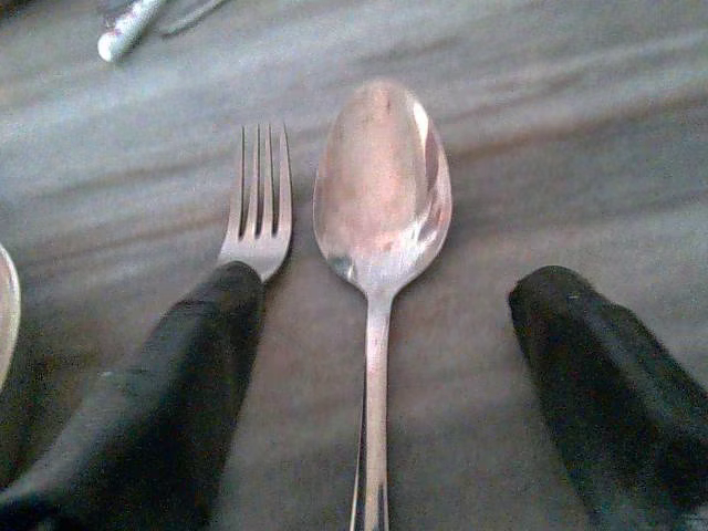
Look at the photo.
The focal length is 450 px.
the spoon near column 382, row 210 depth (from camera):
114 mm
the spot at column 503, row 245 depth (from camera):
109 mm
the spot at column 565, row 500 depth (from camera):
74 mm
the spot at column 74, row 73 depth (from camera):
240 mm
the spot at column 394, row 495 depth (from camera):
81 mm
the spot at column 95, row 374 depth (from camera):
112 mm
